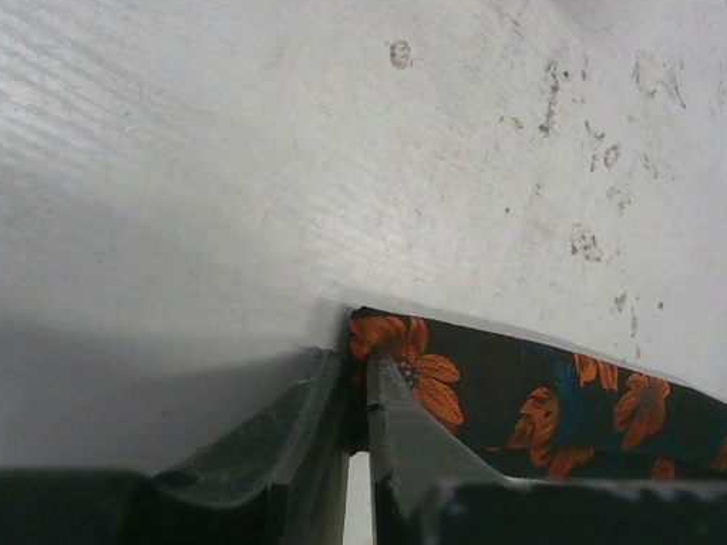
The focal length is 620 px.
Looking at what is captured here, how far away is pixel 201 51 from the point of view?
0.123 meters

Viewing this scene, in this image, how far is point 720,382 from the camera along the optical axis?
304 mm

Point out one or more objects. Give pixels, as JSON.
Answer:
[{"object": "tie", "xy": [572, 407]}]

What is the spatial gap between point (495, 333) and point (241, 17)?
0.111 meters

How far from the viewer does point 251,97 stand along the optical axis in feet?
0.427

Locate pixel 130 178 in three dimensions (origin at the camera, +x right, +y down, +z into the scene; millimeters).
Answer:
(-44, -18, 118)

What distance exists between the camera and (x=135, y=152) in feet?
0.386

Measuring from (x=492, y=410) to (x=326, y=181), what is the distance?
0.085 meters

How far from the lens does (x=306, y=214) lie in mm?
142

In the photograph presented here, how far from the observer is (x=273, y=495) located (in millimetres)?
67

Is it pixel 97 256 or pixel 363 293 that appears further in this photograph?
pixel 363 293

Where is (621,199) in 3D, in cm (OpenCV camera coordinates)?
(9.3, -2.6, 22.2)

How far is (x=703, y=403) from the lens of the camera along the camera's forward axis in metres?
0.270

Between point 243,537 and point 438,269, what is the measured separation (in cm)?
12.6

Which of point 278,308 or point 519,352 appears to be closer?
point 278,308

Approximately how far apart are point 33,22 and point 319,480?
0.091 metres

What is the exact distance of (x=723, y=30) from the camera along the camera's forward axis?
9.81 inches

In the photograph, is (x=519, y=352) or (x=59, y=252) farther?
(x=519, y=352)
